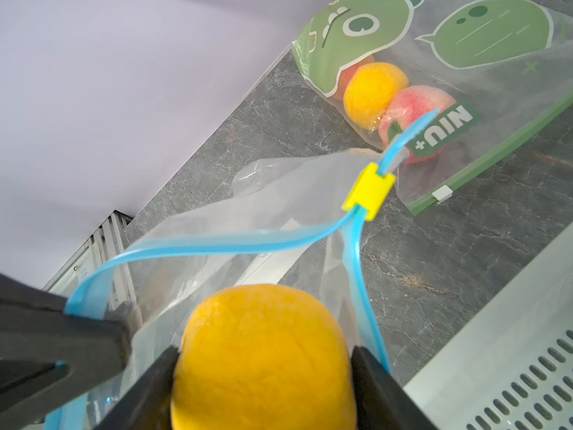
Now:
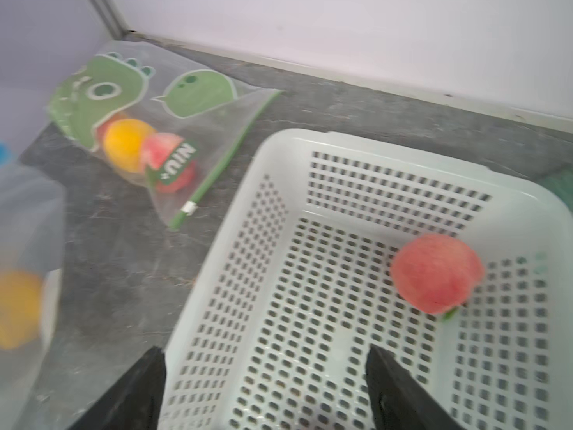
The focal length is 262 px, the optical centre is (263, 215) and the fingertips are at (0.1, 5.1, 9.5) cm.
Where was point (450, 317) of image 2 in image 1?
out of view
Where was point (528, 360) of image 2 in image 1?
out of view
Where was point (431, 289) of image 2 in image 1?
out of view
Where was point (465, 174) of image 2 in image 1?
out of view
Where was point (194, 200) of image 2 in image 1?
[452, 186]
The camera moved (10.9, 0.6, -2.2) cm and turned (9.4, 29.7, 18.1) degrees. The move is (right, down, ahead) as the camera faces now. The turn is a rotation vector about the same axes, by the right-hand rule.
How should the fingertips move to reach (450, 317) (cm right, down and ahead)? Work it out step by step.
In image 1: out of view, so can't triangulate
Depth by eye: about 26.8 cm
Right of the camera: about 19.1 cm
Down from the camera: about 9.7 cm
From the fingertips = (right, down, depth) - fingertips = (19.1, 9.7, 26.8) - (0.1, 5.1, 9.5) = (19.0, 4.6, 17.3) cm
Would the fingertips close on that exact spot? no
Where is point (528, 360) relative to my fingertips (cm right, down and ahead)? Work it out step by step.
In image 1: out of view, so can't triangulate
Depth by eye: about 19.0 cm
Right of the camera: about 19.2 cm
Down from the camera: about 9.8 cm
From the fingertips = (right, down, depth) - fingertips = (19.2, 9.8, 19.0) - (0.1, 5.1, 9.5) = (19.1, 4.7, 9.5) cm
Would the fingertips close on that exact spot? no
